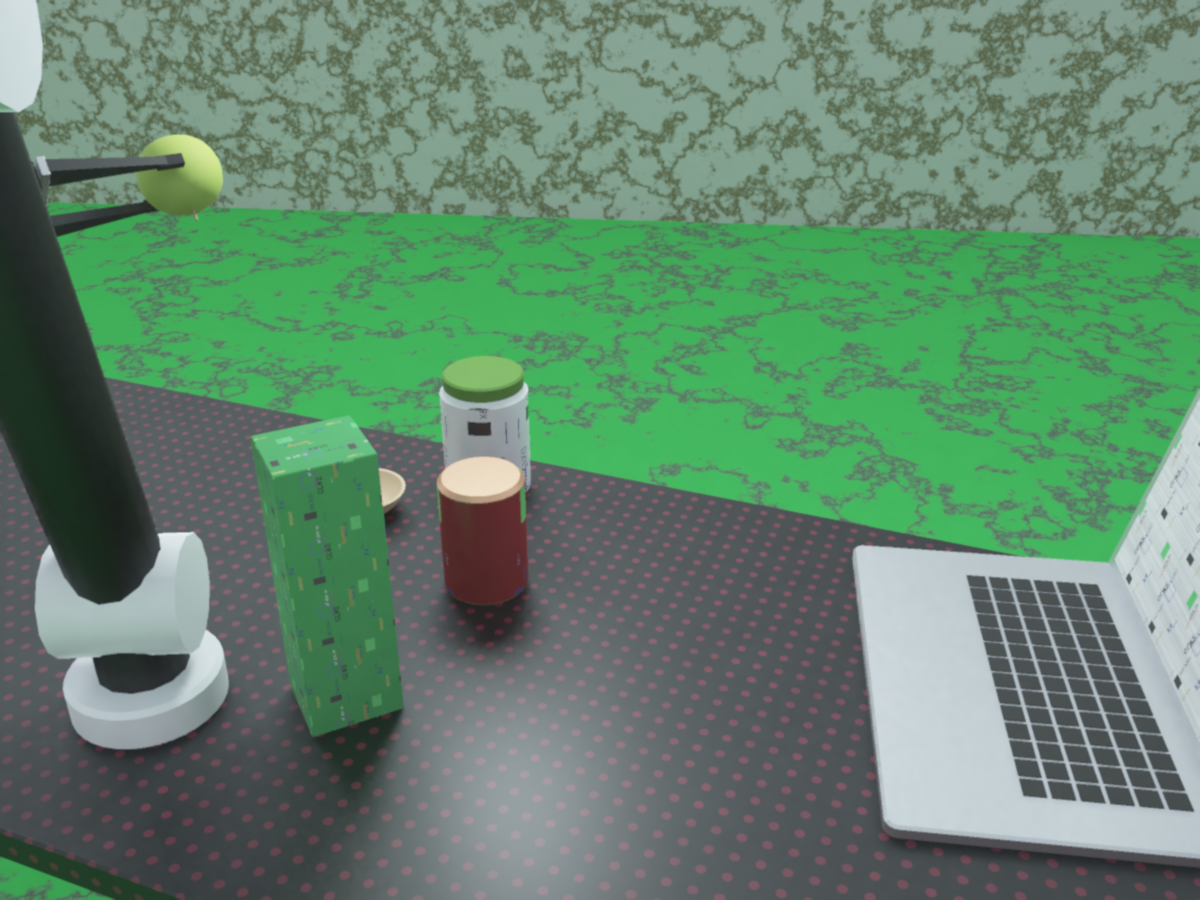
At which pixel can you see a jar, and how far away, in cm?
(485,412), 108.5 cm

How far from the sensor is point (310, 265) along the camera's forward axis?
12.380 feet

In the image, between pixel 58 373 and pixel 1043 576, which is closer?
pixel 58 373

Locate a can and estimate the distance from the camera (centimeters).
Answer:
(483,530), 95.7 centimeters

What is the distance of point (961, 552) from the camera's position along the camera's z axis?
1071mm

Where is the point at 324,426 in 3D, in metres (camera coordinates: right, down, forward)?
(-0.193, -0.016, 0.811)

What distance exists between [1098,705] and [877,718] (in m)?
0.17

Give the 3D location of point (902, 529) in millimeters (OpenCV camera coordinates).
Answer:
(622, 163, 2380)

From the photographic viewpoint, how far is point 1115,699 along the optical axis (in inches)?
34.39

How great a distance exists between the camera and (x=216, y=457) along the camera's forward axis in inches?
48.36

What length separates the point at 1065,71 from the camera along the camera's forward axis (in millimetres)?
3814

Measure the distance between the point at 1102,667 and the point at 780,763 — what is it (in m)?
0.28

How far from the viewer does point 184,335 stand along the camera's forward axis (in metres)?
3.27

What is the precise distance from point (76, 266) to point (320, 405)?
142.6 centimetres

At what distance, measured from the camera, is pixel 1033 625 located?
953mm

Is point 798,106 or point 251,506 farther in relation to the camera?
point 798,106

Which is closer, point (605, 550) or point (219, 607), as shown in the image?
point (219, 607)

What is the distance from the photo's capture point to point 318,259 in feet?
12.55

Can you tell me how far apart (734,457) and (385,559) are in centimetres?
188.8
